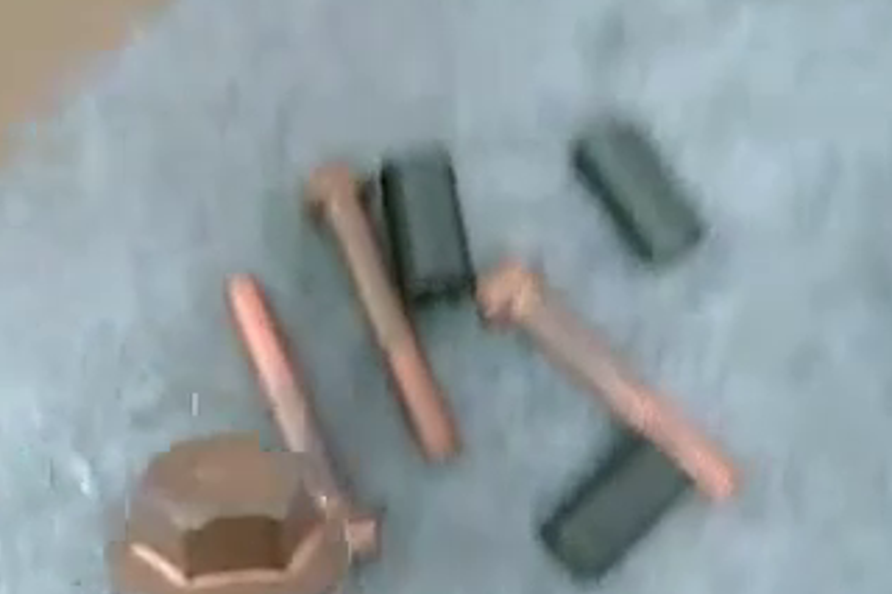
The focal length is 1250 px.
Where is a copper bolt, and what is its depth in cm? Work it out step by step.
Pixel: (517, 297)
Edge pixels: (488, 272), (720, 497)
Apparent span = sqrt((720 - 488)**2 + (497 - 272)**2) = 323 px
Real span ~ 7.4 cm
Distance = focal length * real span / apparent span = 1250 * 7.4 / 323 = 28.6 cm
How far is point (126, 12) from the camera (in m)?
0.32
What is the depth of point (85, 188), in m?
0.32
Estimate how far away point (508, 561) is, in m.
0.29
